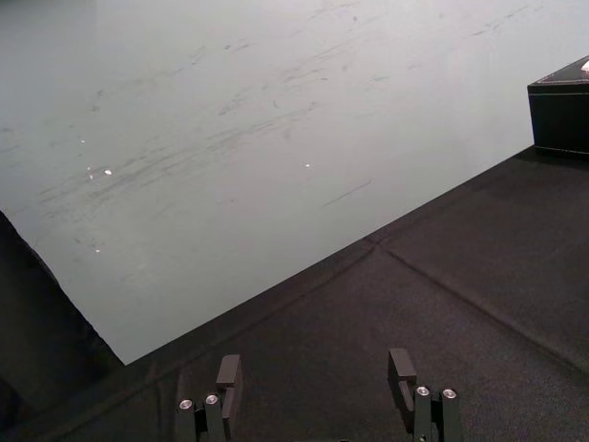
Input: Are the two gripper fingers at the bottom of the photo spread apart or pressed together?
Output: Spread apart
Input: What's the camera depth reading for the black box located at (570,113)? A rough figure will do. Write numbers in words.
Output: Forty-six centimetres.
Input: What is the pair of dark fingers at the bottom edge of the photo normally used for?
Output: They are used to grasp and hold objects.
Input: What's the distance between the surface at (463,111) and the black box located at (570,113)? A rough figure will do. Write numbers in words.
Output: Thirty-five centimetres.
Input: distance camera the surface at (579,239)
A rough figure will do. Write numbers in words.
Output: Thirty-six centimetres.
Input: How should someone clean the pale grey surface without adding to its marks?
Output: Wipe it gently with a soft cloth and avoid anything abrasive.
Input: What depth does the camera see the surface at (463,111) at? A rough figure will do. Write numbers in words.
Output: Seventy-nine centimetres.
